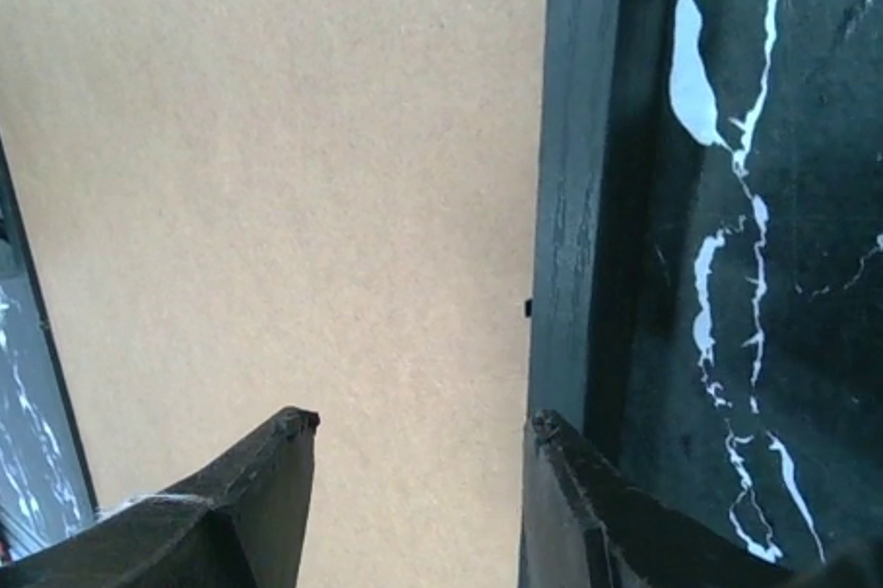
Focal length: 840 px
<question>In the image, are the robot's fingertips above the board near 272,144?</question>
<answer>no</answer>
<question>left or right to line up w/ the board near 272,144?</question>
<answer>left</answer>
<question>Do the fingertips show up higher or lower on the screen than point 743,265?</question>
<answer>lower</answer>
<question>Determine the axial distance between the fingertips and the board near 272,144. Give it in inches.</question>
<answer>approx. 4.1 inches</answer>
